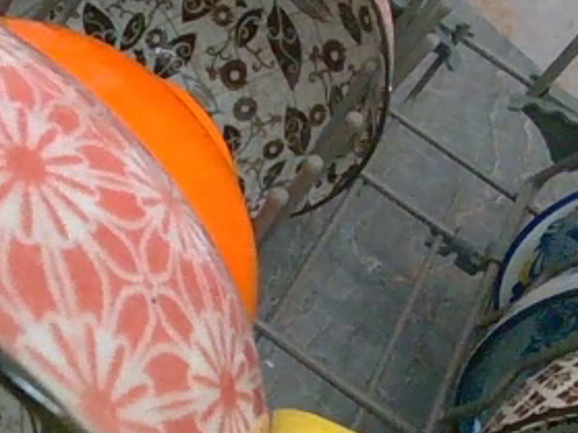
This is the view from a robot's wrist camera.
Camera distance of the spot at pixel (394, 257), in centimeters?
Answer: 36.3 cm
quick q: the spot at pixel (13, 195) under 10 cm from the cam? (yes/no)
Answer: yes
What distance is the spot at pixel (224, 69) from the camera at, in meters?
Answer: 0.274 m
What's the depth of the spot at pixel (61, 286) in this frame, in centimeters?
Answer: 6.0 cm
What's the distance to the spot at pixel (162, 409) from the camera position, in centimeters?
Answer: 6.3 cm
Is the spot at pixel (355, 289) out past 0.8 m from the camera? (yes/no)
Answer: no
